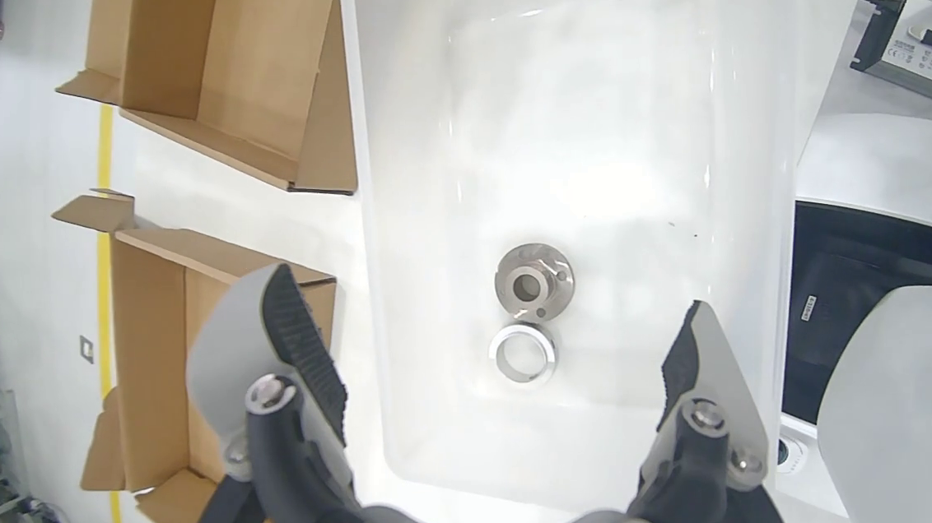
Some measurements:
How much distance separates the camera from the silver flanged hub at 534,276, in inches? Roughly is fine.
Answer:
10 inches
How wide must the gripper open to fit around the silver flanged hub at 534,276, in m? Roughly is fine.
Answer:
0.05 meters
